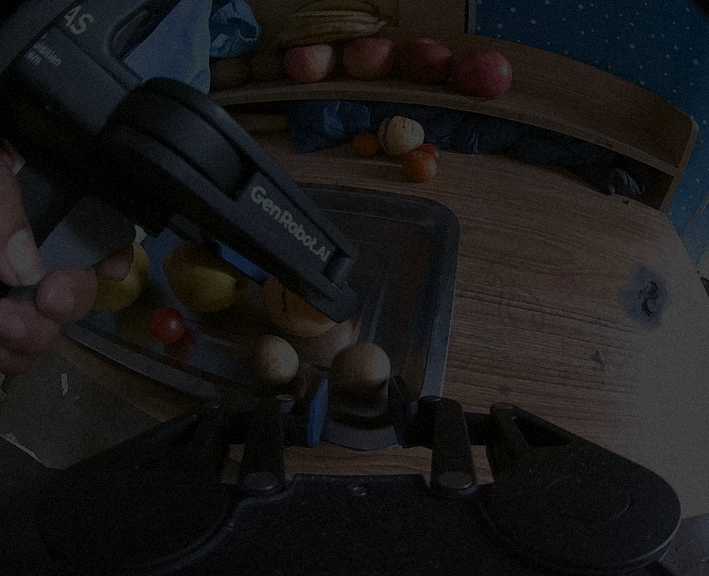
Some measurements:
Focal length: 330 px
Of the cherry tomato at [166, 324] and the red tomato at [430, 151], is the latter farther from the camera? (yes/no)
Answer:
Yes
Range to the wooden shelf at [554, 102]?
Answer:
Estimated at 30.9 cm.
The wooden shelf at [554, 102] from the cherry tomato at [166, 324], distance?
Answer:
Estimated: 47.7 cm.
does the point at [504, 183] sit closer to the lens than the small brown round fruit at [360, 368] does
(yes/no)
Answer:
No
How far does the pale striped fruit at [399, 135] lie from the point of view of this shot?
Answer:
29.9 cm.
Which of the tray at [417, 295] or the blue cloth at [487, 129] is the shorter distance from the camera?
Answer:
The tray is nearer.
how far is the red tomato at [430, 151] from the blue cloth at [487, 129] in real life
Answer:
It comes to 8.1 cm.
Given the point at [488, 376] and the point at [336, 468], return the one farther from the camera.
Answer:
The point at [488, 376] is deeper.
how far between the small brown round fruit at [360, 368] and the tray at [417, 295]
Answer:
Close to 9.2 cm.
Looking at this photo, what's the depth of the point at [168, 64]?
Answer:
29.9 cm from the camera.
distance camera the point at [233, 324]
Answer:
Maybe 20.7 cm.
